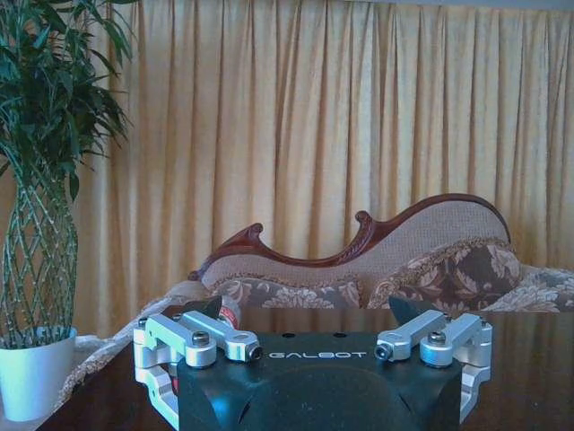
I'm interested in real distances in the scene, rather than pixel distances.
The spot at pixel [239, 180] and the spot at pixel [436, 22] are 1.72 metres apart.
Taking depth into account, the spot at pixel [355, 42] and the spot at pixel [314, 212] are 1.15 metres apart.
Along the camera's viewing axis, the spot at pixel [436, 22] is 2.39 metres out.
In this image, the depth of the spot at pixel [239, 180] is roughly 2.37 metres.
